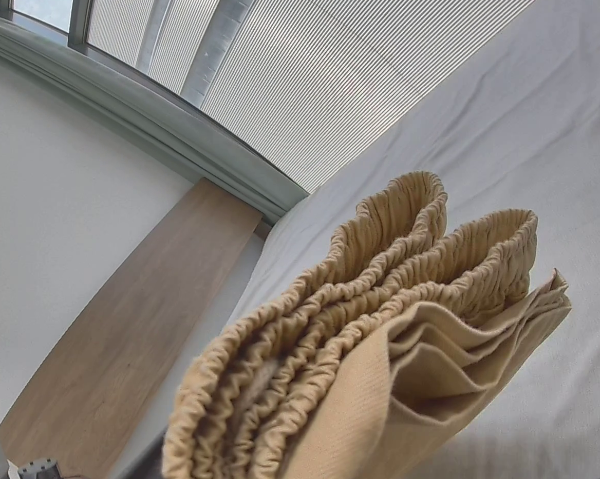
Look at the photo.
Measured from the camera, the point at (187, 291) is 0.993 meters away.
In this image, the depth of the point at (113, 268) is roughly 0.902 meters.
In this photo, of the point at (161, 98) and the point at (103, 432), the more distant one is the point at (161, 98).
